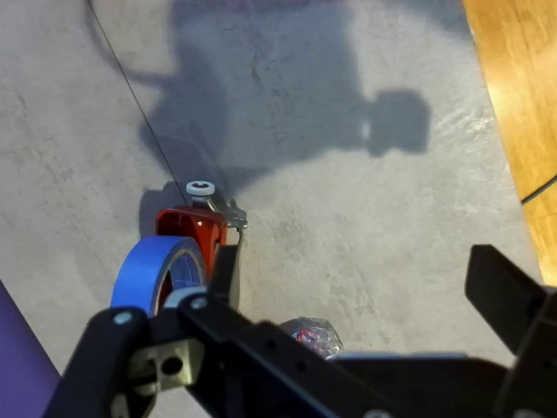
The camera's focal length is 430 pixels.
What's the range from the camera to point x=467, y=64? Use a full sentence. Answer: Relative to the camera, point x=467, y=64 sits at a depth of 260 mm.
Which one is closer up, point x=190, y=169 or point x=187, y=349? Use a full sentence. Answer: Of point x=190, y=169 and point x=187, y=349, nearest the camera position is point x=187, y=349.
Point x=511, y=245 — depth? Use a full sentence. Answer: The camera is separated from point x=511, y=245 by 287 mm.
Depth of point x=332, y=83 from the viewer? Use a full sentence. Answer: Point x=332, y=83 lies at roughly 283 mm from the camera.
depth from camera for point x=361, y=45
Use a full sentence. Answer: The depth of point x=361, y=45 is 272 mm.
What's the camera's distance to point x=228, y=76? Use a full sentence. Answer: In this image, the depth of point x=228, y=76 is roughly 299 mm.
